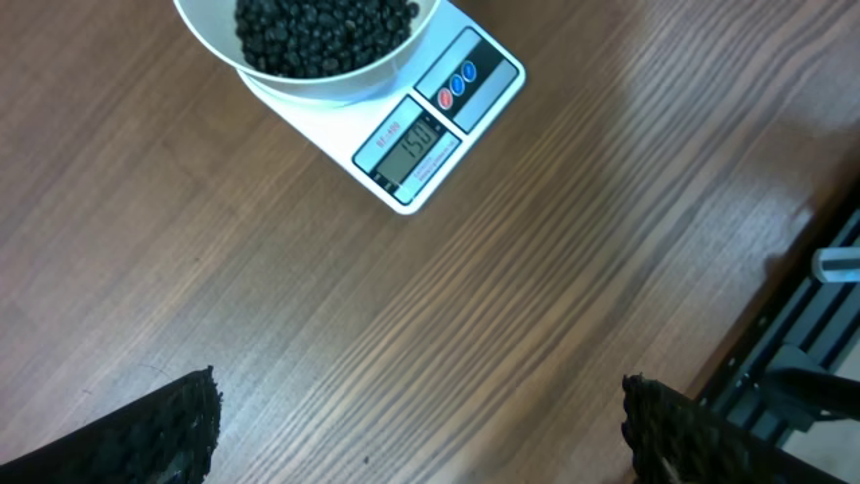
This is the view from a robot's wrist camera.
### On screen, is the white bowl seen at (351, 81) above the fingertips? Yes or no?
Yes.

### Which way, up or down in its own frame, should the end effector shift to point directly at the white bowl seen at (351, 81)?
up

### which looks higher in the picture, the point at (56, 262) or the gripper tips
The point at (56, 262).

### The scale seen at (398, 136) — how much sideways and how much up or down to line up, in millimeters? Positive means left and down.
25, 0

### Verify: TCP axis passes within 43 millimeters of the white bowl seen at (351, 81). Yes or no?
No.

